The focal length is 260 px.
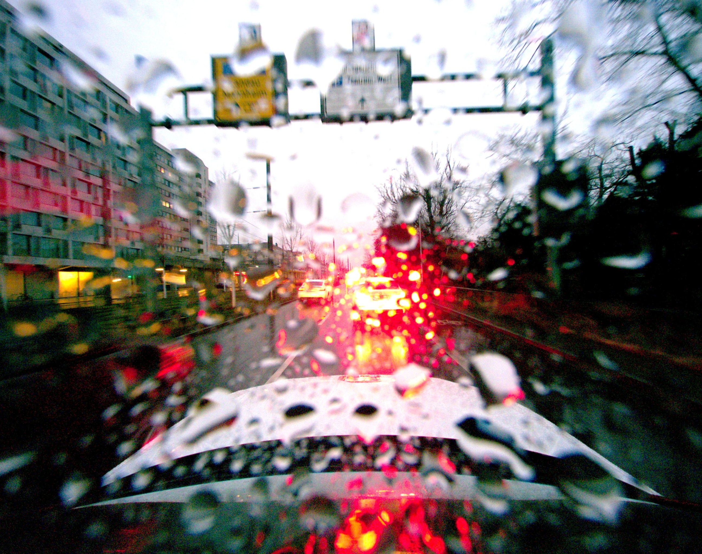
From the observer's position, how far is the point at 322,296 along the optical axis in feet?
49.0

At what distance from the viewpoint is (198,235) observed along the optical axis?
251ft

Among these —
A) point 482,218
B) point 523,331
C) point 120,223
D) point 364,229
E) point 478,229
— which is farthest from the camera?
point 364,229

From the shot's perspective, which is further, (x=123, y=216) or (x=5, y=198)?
(x=123, y=216)

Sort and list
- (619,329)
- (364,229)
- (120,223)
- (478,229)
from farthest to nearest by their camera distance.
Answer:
(364,229) → (120,223) → (478,229) → (619,329)

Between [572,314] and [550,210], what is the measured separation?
8.77 ft

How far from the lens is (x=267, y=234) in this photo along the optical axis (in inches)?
674

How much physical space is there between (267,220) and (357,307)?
37.5ft

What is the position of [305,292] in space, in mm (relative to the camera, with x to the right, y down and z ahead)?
(-2868, 925, 14845)

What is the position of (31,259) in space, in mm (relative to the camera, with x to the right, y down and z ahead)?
(-36978, -1832, 29932)

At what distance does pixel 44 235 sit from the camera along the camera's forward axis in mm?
31269

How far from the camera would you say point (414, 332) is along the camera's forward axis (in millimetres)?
8010

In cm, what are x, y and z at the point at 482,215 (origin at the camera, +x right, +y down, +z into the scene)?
(708, -330, 1470)

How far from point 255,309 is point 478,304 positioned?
962 centimetres

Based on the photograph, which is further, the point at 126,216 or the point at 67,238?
the point at 126,216

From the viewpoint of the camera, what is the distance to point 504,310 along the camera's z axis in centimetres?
855

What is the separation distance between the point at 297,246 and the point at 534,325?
61.7 ft

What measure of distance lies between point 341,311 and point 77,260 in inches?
1790

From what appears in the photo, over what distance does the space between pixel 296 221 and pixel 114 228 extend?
36755 mm

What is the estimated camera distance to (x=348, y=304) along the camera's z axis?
327 inches

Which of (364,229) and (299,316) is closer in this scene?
(299,316)

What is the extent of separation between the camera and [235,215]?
12.4 metres

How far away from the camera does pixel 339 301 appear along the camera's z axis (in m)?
8.23
